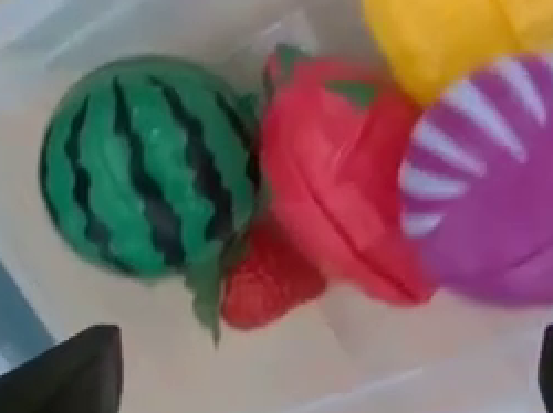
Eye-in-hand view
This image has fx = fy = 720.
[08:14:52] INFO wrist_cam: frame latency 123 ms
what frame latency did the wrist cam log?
123 ms
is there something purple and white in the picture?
yes, there's a purple thing with white stripes on the right.
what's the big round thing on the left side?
it's a toy watermelon.
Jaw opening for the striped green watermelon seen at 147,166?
about 0.06 m
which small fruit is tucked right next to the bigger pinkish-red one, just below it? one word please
strawberry
